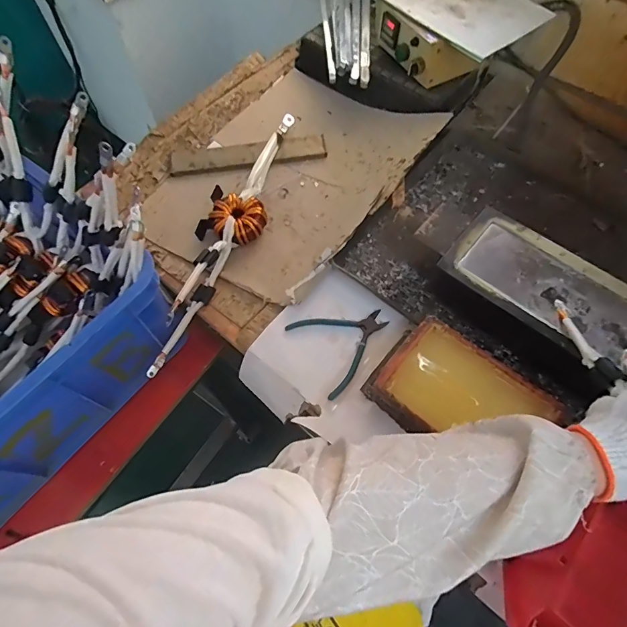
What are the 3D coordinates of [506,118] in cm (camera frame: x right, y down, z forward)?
(39.9, -40.3, 83.0)

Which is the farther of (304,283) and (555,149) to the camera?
(555,149)

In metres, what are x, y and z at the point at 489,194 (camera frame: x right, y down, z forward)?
(0.318, -0.215, 0.726)

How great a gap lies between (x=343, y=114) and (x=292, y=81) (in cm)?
15.0

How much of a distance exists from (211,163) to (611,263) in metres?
0.73

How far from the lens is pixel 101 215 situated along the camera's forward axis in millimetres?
496

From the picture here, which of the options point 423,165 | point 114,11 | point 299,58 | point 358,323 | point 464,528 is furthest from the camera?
point 114,11

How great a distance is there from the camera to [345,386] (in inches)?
22.00

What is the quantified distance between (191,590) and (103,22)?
149.6cm

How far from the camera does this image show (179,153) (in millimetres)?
804

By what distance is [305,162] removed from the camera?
2.601 ft

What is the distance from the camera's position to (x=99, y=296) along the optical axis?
586 mm

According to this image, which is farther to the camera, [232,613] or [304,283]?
[304,283]

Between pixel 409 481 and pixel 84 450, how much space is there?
0.54 m

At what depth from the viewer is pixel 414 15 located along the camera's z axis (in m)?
0.74

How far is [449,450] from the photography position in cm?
29.9

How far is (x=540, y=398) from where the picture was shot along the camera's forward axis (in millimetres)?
500

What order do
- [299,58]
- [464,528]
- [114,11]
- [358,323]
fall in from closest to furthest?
[464,528] < [358,323] < [299,58] < [114,11]

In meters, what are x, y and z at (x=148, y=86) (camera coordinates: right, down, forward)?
(-0.552, -0.761, 1.341)

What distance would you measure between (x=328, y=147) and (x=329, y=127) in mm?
60

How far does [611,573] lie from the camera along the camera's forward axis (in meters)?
0.38

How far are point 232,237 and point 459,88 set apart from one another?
21.67 inches

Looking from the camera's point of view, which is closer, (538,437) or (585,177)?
(538,437)
